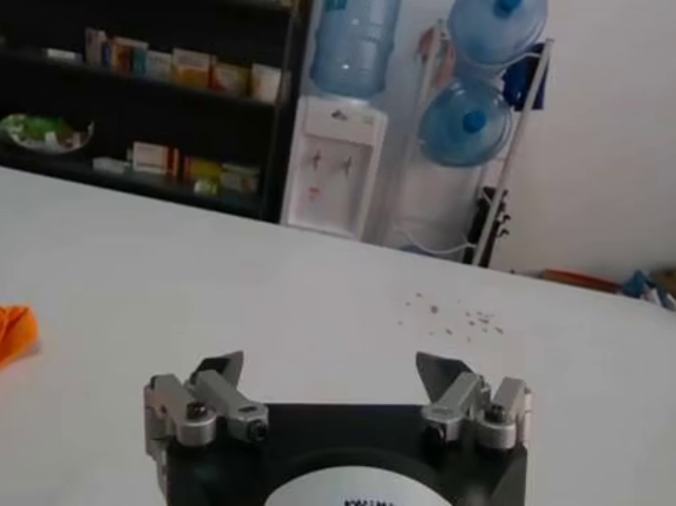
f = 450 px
Q: Need depth of point [667, 43] from the camera.
A: Roughly 1.70 meters from the viewpoint.
Q: Point [646, 241] and point [573, 282]: distance?
A: Around 0.34 meters.
Q: What's the z-distance of point [154, 98] from the camera?
A: Roughly 1.82 meters from the viewpoint.
Q: Please determine whether point [573, 282] is closer to the camera than point [409, 272].
A: No
Q: Checking: how far is point [409, 272] from point [667, 43]?
A: About 1.75 meters, straight-line.
Q: What is the depth value of point [218, 206]?
A: Around 1.79 meters.
Q: How far away does point [611, 246] sit from the point where this was shot?
A: It's 2.01 meters away.
